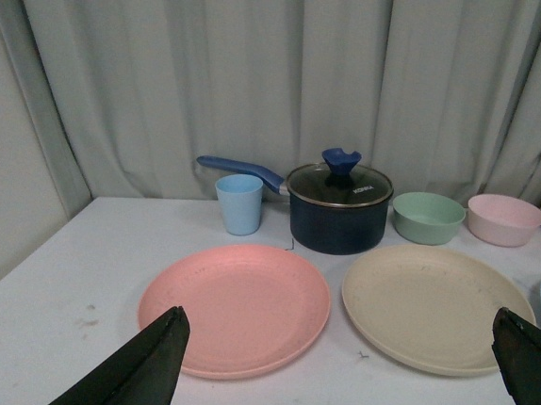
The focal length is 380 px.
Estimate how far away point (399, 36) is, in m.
0.536
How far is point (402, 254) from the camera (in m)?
0.547
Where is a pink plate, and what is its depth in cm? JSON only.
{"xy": [235, 309], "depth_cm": 47.1}
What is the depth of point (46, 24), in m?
0.545
